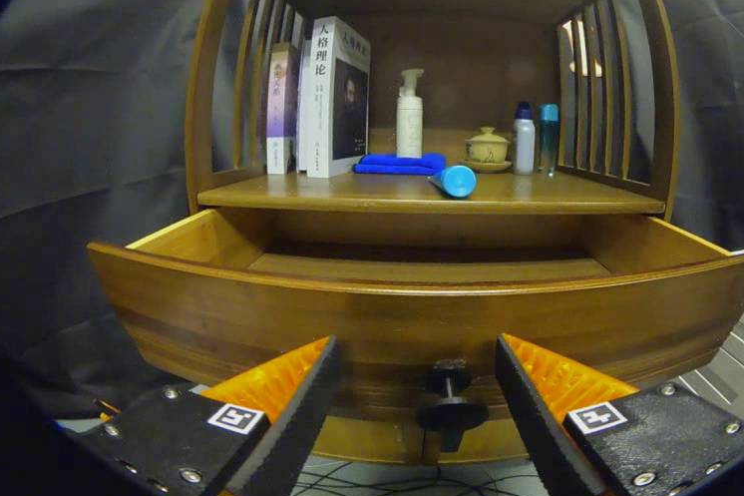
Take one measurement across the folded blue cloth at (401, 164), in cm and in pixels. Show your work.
Physical size ≈ 13.9 cm
Edge pixels: (356, 164), (446, 164)
Apparent size = 446 - 356 = 90 px
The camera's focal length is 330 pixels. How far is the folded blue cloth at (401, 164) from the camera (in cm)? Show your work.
Depth = focal length × physical size / apparent size = 330 × 13.9 / 90 = 51.0 cm
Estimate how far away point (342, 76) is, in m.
0.442
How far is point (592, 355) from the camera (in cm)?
14.8
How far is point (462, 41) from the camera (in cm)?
58.9
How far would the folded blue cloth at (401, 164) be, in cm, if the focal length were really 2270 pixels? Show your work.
Depth = focal length × physical size / apparent size = 2270 × 13.9 / 90 = 350.6 cm
